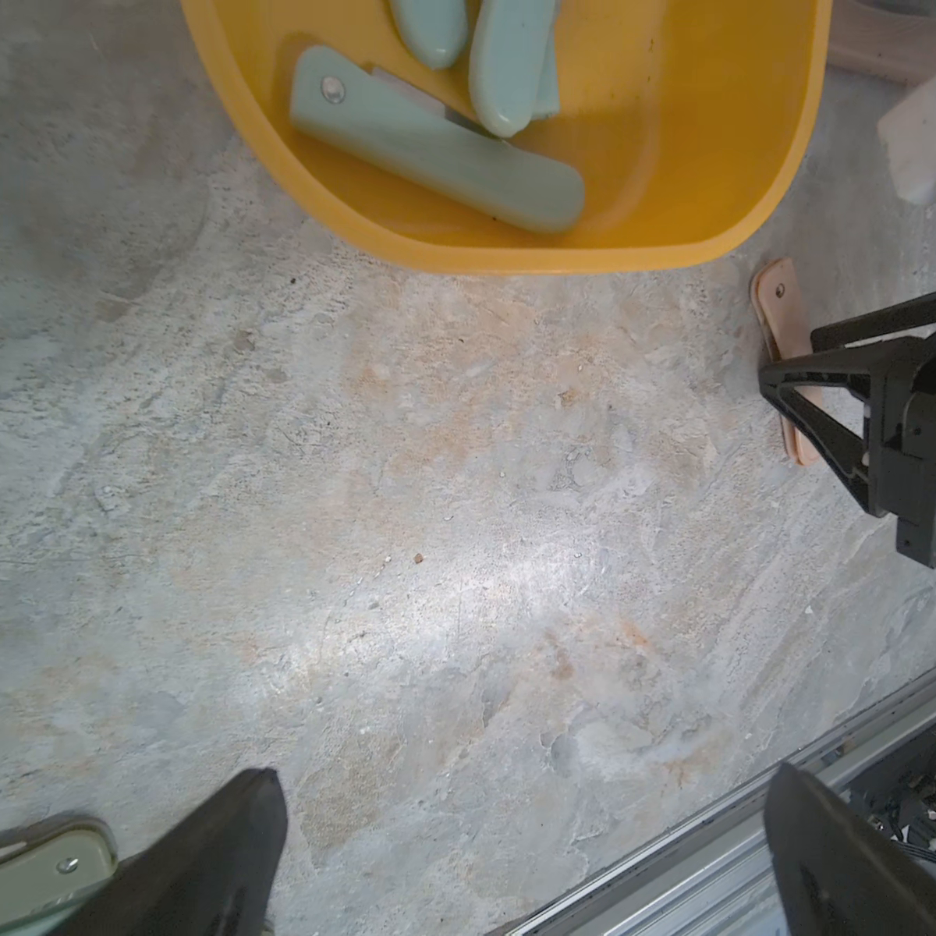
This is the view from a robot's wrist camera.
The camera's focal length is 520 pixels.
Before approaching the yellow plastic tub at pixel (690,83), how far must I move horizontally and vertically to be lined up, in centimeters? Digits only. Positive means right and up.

[5.6, 12.4]

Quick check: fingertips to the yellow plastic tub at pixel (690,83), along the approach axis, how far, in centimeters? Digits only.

16.1

